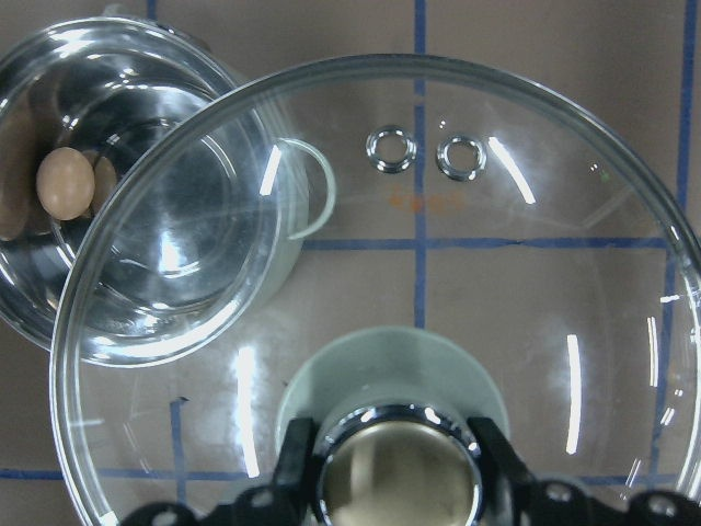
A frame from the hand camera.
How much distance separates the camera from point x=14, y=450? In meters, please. It's about 0.53 m away.
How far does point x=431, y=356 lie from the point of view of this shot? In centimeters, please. It's about 14 cm away.
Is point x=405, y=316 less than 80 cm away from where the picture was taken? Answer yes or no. yes
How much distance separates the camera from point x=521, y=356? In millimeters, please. I'd say 453 mm.
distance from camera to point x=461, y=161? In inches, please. That's 8 in.
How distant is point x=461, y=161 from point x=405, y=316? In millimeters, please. About 295 mm.
